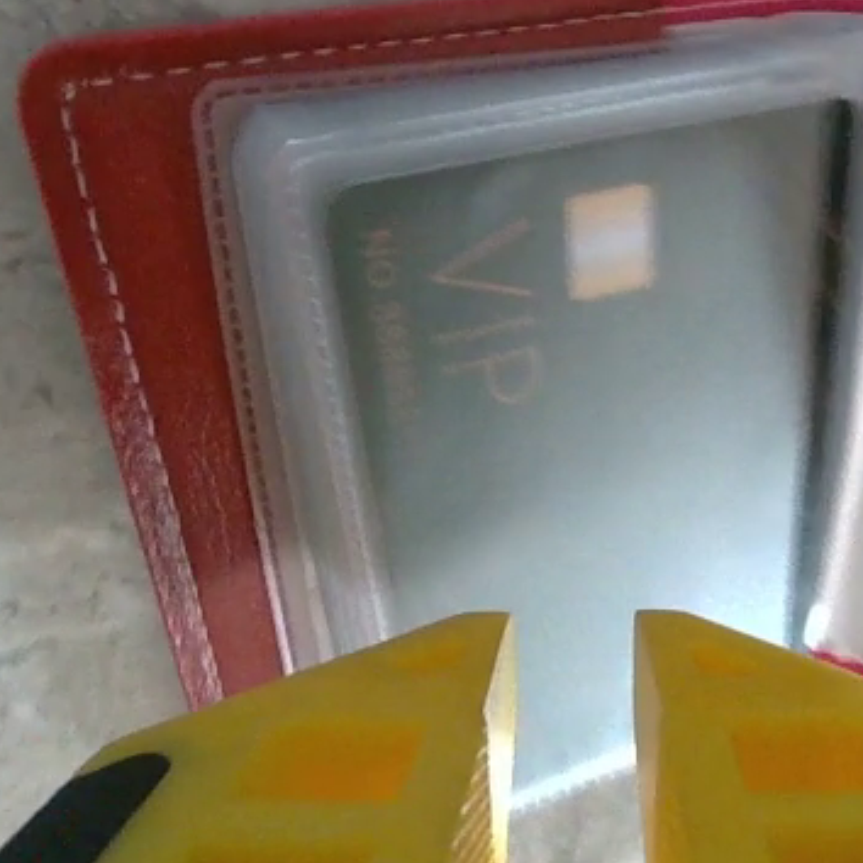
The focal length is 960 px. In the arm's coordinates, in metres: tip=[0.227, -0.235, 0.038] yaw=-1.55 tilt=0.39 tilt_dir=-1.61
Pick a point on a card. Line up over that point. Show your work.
Card: pixel (574, 379)
Where the gripper would land: (521, 562)
Offset right in the picture ≈ 0.006 m
Offset up in the picture ≈ 0.023 m
Picture right, in the arm's axes = (cos(yaw), sin(yaw)) = (cos(-1.55), sin(-1.55)) = (0.021, -1.000)
Picture up, in the arm's axes = (-sin(yaw), cos(yaw)) = (1.000, 0.021)
Move = offset right × picture right + offset up × picture up = 0.006 × (0.021, -1.000) + 0.023 × (1.000, 0.021) = (0.023, -0.006) m
Target = tip + move = (0.227, -0.235) + (0.023, -0.006) = (0.250, -0.241) m
Distance to move = √(0.023² + (-0.006)²) = 0.024 m
Lined up already (within 0.02 m)? 0.024 ≥ 0.02, so no
